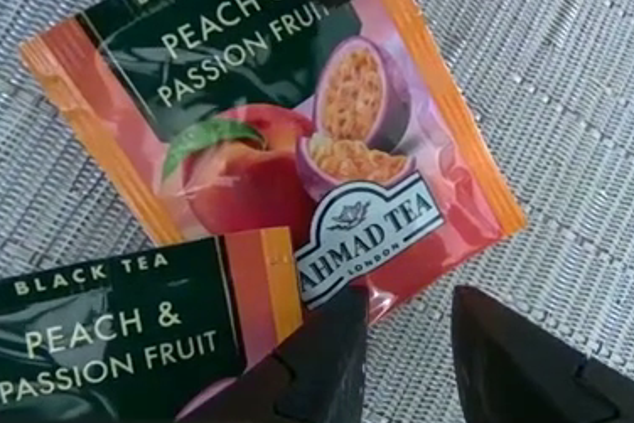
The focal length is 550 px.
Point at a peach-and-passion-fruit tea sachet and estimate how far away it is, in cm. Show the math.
Location: (262, 107)
Opposite edges: (135, 213), (438, 53)
Size in pixels = sqrt((438 - 135)^2 + (213 - 53)^2) = 343 px
Real size ≈ 6.7 cm
Depth = focal length * real size / size in pixels = 550 * 6.7 / 343 = 10.7 cm
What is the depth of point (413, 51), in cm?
11.0
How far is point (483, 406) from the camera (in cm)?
8.4
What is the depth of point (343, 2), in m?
0.108
